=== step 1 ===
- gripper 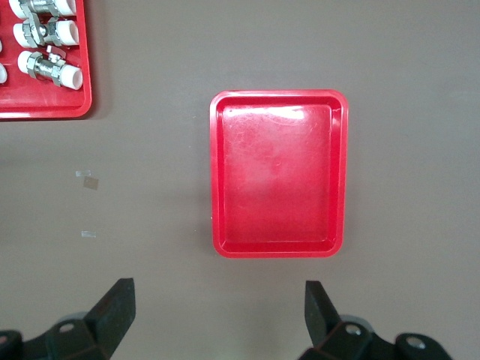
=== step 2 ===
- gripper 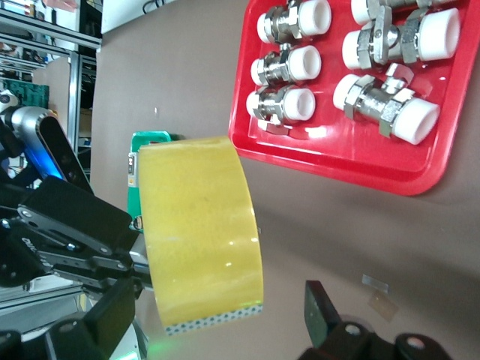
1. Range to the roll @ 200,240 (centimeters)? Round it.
17 centimeters
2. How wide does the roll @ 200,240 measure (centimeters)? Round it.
6 centimeters
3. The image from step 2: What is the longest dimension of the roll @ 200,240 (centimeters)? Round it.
12 centimeters
